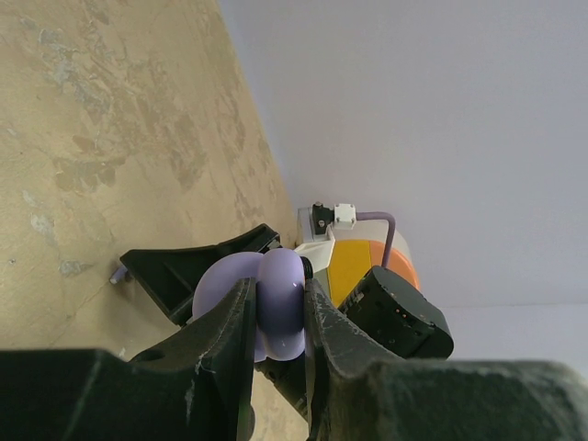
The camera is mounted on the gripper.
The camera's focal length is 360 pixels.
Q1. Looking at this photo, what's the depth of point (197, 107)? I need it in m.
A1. roughly 0.450 metres

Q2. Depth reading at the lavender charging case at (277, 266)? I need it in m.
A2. roughly 0.143 metres

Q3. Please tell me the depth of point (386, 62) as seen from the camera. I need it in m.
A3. roughly 0.584 metres

